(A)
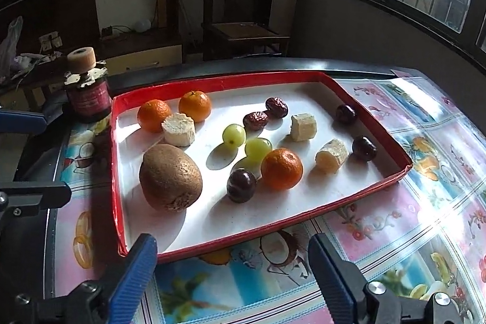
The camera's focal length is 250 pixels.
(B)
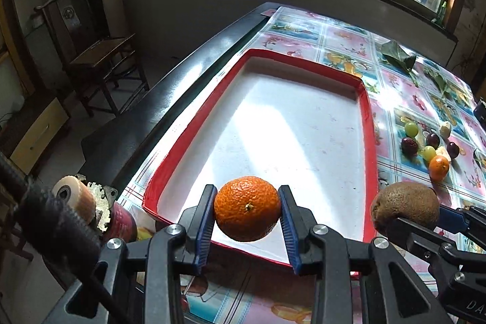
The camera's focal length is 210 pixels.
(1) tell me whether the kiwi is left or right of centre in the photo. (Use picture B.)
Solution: right
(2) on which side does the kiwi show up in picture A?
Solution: left
